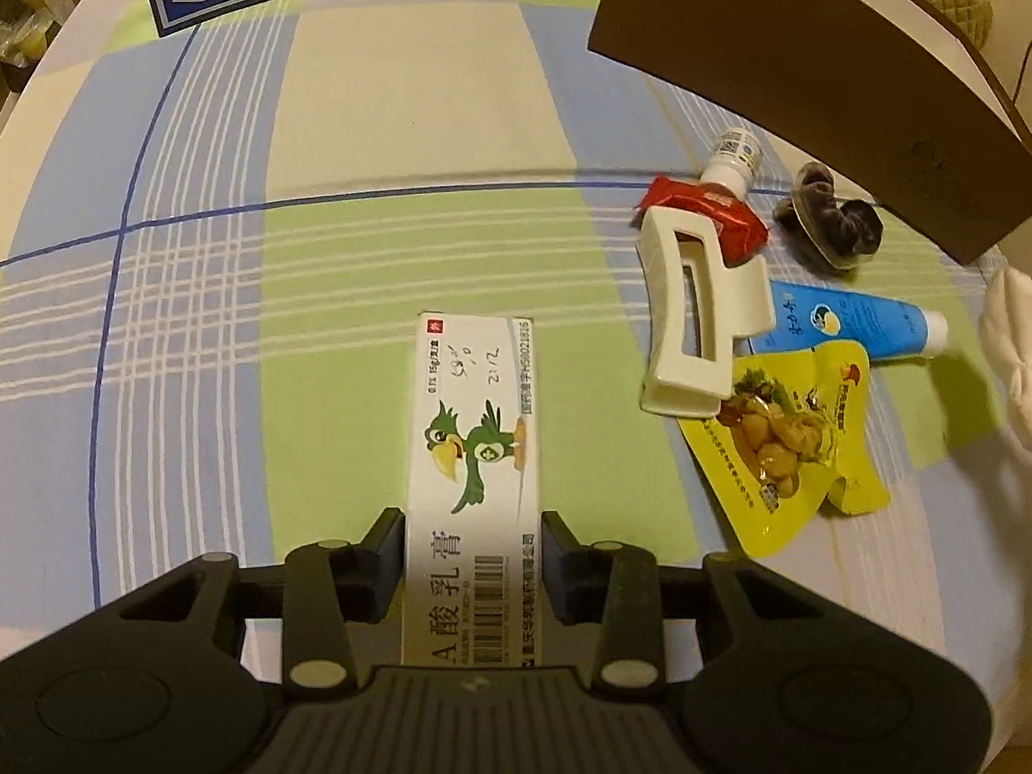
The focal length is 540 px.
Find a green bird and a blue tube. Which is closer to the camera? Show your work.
Green bird: at (489, 444), depth ≈ 16.1 cm
Blue tube: at (889, 328), depth ≈ 21.1 cm
Depths: 16.1 < 21.1
Answer: green bird
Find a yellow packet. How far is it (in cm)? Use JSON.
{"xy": [782, 447], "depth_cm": 17.4}
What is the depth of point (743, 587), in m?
0.09
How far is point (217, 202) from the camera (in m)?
0.20
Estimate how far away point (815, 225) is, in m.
0.21
